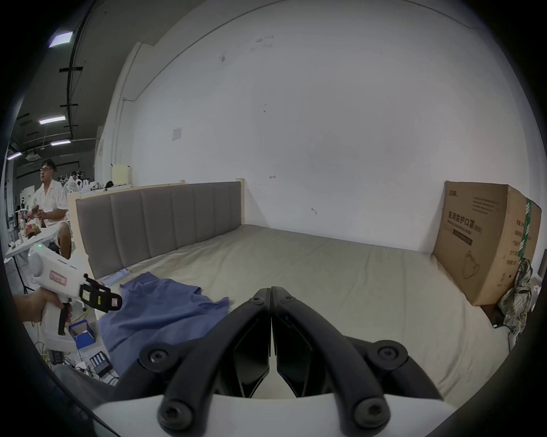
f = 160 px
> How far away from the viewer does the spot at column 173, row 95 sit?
1.58 meters
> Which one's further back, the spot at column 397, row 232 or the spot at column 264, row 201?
the spot at column 264, row 201
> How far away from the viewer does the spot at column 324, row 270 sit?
0.65 meters
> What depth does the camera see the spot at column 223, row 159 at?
1.37 meters
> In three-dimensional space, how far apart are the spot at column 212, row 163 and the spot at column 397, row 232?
1.65 meters
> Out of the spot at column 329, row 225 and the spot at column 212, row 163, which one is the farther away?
the spot at column 212, row 163
